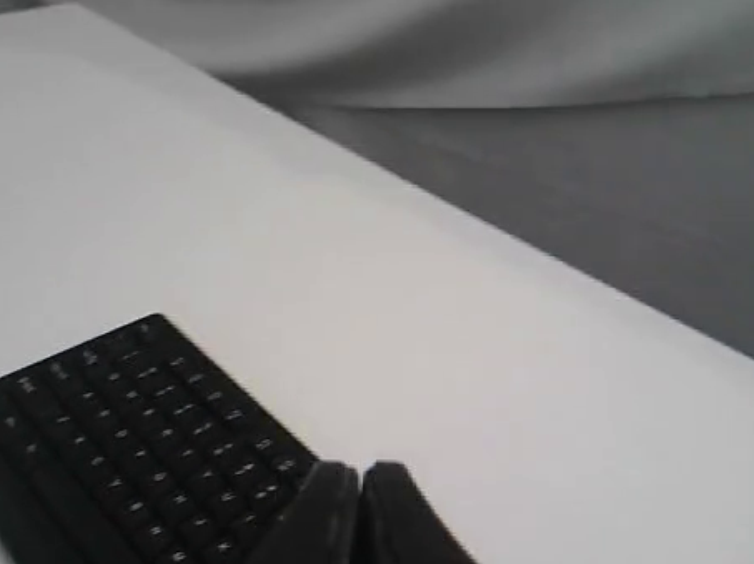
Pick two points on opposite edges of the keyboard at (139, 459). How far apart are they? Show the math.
Real span ≈ 15.1 cm
Opposite edges: (9, 551), (242, 388)
Span in the image = √((242 - 9)² + (551 - 388)²) = 284 px
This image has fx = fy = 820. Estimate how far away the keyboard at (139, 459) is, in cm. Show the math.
Depth = focal length · real span / span in the image = 820 · 15.1 / 284 = 43.6 cm
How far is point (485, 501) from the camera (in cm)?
46.6
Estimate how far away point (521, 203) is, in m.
1.140
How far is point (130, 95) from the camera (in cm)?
85.3
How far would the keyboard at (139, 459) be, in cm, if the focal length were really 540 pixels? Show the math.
Depth = focal length · real span / span in the image = 540 · 15.1 / 284 = 28.7 cm
